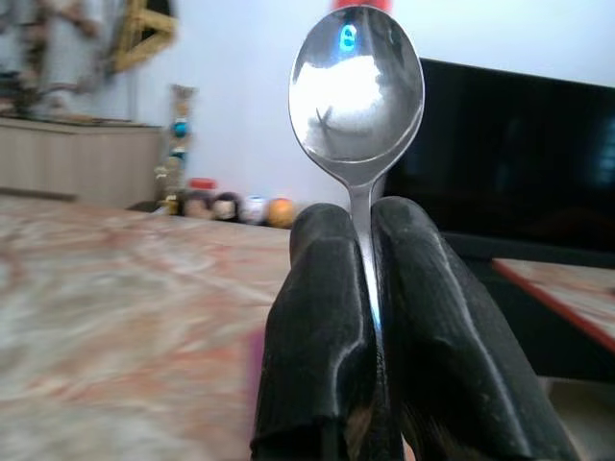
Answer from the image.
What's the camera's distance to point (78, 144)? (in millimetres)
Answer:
863
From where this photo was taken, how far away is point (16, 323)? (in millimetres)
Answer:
385
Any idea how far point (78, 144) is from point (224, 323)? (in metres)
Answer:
0.667
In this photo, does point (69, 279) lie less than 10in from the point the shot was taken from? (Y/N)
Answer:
N
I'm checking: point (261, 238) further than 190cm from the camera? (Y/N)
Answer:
N
